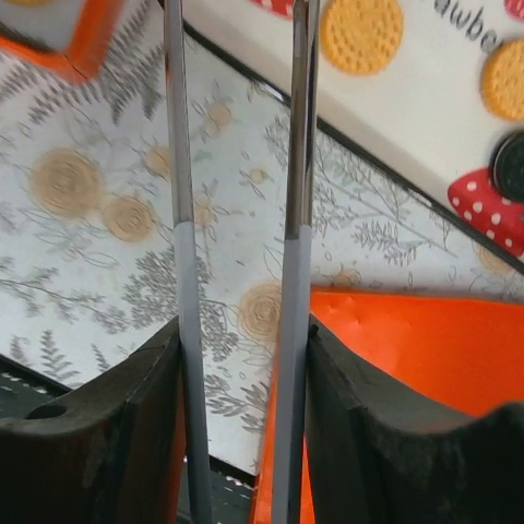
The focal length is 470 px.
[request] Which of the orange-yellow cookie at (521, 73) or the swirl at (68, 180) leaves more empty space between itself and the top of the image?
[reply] the swirl
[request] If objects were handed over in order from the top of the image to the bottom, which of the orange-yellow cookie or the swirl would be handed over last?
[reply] the swirl
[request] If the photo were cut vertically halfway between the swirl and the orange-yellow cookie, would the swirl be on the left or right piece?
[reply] left
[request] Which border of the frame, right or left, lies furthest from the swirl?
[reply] right
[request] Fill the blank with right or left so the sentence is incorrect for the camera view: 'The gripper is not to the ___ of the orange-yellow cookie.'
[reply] left
